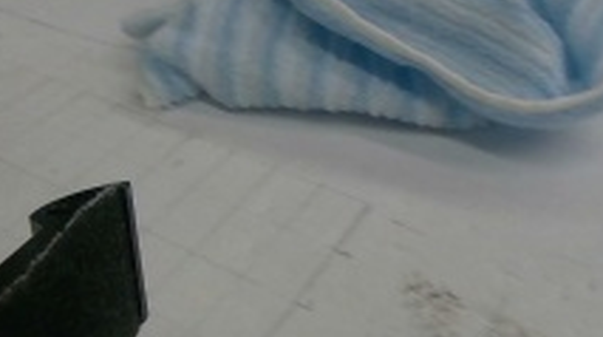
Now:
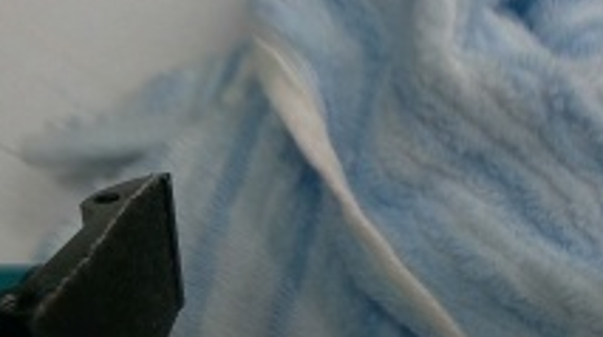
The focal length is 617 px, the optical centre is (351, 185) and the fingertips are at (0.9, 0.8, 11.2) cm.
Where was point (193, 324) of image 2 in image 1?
[227, 56]
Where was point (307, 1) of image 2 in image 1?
out of view
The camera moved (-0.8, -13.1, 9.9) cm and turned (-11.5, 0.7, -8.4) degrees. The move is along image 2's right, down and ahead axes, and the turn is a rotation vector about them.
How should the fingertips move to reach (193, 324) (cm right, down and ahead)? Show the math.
Match in image 1: (227, 56)
Lens distortion: small
Corrected for the turn = (227, 56) rotated by (11.5, -0.7, 8.4) degrees = (241, -100)
Shift in y = -100 - 324 = -424 px
Pixels from centre = -100 - 185 = -285 px
Depth = (focal length · move down - pixels from centre · move ahead) / shift = (617 · (-13.1) - (-285) · 9.9) / (-424) = (-8082.7 - (-2821.5)) / (-424) = -5261.2 / (-424) = 12.4 cm
Right of the camera = (x - centre x) · depth / focal length = (193 - 351) · 12.4 / 617 = -3.2 cm
Down from the camera = (y - centre y) · depth / focal length = (324 - 185) · 12.4 / 617 = 2.8 cm
From the fingertips = (right, down, depth) - fingertips = (-3.2, 2.8, 12.4) - (0.9, 0.8, 11.2) = (-4.1, 2.0, 1.2) cm
Between the fingers? no
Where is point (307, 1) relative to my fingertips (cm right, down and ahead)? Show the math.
Match in image 1: out of view, so can't triangulate
Estimated depth ≈ 12.5 cm
Right of the camera = (x - centre x) · depth / focal length = (307 - 351) · 12.5 / 617 = -0.9 cm
Down from the camera = (y - centre y) · depth / focal length = (1 - 185) · 12.5 / 617 = -3.7 cm
From the fingertips = (right, down, depth) - fingertips = (-0.9, -3.7, 12.5) - (0.9, 0.8, 11.2) = (-1.8, -4.5, 1.3) cm
Between the fingers? no
